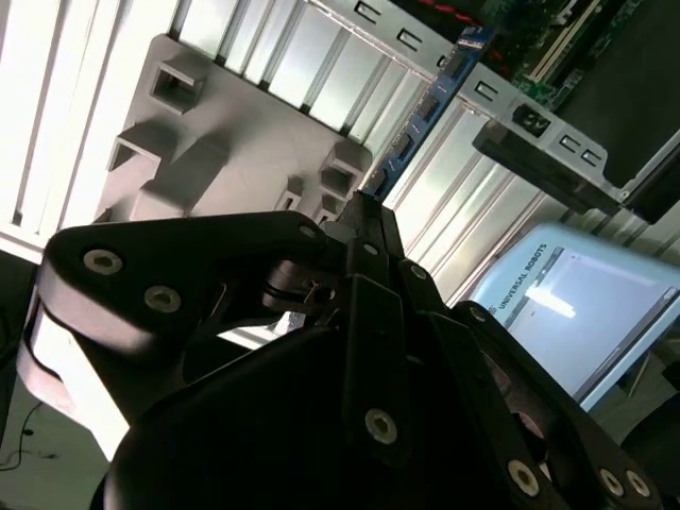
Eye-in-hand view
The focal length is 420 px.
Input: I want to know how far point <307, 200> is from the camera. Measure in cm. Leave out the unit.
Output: 39.9
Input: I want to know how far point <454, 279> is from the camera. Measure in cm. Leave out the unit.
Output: 45.5
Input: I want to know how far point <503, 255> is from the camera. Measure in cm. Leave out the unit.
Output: 40.6
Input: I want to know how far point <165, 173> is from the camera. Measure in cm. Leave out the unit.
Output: 28.0
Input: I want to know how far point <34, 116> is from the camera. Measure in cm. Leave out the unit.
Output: 36.1
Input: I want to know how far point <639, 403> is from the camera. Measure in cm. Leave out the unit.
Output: 174.3
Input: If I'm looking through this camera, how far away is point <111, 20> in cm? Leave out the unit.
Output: 32.6
